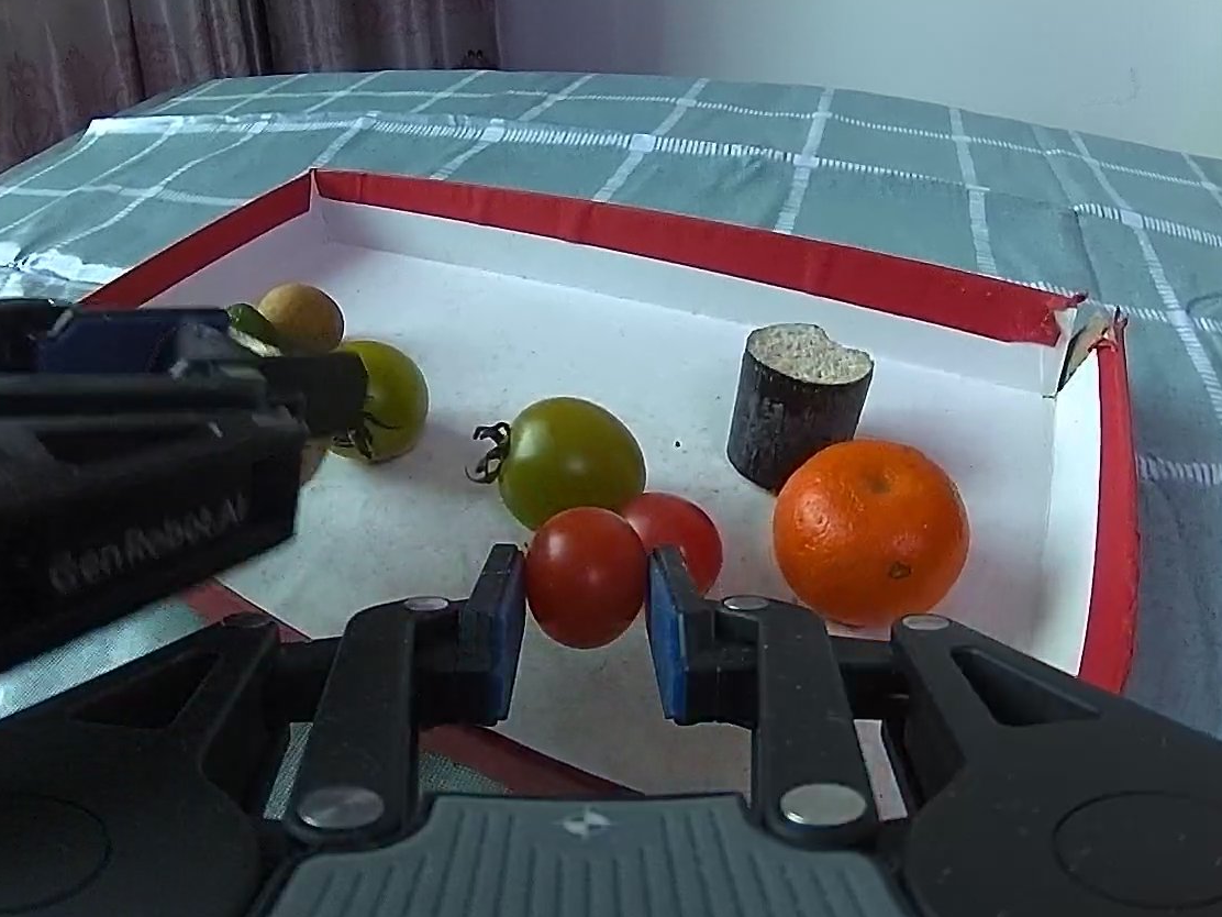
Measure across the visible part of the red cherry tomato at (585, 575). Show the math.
Physical size ≈ 2.3 cm
Edge pixels: (585, 507), (585, 648)
Size in pixels = 648 - 507 = 141 px
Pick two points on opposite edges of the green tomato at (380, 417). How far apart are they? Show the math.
Physical size ≈ 3.3 cm
Edge pixels: (376, 462), (387, 344)
Size in pixels = √((387 - 376)² + (462 - 344)²) = 119 px
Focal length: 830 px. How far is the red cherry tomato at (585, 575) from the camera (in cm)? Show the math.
Distance = focal length · physical size / size in pixels = 830 · 2.3 / 141 = 13.5 cm
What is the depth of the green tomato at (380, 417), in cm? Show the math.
Distance = focal length · physical size / size in pixels = 830 · 3.3 / 119 = 23.0 cm
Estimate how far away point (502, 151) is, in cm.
44.9
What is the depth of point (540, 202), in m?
0.306
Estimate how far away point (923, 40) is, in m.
0.939
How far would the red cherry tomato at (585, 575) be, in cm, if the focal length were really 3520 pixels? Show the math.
Distance = focal length · physical size / size in pixels = 3520 · 2.3 / 141 = 57.4 cm
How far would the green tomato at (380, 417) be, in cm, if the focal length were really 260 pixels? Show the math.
Distance = focal length · physical size / size in pixels = 260 · 3.3 / 119 = 7.2 cm
